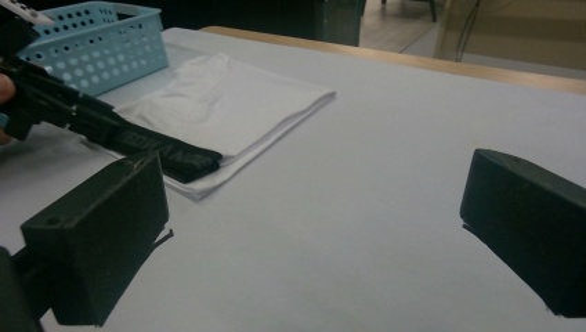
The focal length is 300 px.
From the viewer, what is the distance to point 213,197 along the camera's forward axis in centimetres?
25.1

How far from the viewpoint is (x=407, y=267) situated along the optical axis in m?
0.19

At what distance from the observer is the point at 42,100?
0.878ft

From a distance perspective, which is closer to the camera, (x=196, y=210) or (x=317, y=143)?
(x=196, y=210)

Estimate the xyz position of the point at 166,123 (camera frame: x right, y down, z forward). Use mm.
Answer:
(-145, -48, 346)

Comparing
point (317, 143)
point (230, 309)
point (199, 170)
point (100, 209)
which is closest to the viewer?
point (100, 209)

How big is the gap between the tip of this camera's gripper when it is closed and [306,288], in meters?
0.10

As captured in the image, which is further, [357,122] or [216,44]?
[216,44]

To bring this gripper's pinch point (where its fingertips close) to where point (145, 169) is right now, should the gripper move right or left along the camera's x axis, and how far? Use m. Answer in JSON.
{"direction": "left", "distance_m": 0.046}

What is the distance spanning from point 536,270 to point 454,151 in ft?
0.74

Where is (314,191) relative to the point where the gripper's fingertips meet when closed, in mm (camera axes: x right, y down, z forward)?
(9, 15, 134)

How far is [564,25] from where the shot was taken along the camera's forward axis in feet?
3.74

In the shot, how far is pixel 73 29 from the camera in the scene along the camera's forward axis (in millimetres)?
532

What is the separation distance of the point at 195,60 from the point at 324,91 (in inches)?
9.09

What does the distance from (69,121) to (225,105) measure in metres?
0.16

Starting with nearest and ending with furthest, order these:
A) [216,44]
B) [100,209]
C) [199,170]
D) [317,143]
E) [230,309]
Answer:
[100,209], [230,309], [199,170], [317,143], [216,44]

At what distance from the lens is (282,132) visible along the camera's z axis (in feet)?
1.04

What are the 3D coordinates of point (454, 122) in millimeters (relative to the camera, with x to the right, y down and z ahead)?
(168, -45, 312)

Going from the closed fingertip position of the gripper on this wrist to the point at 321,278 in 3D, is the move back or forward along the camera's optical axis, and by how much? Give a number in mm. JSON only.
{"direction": "forward", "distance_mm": 73}

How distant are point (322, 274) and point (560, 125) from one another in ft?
0.94

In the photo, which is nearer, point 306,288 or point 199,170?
point 306,288

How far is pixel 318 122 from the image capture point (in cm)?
33.2

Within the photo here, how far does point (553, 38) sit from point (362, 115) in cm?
134.5

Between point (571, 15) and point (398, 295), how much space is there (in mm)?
1497

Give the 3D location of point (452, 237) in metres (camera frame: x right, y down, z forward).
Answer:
(0.108, 0.048, 0.201)

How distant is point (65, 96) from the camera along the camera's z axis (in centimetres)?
31.2

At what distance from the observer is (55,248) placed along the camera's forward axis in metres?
0.05
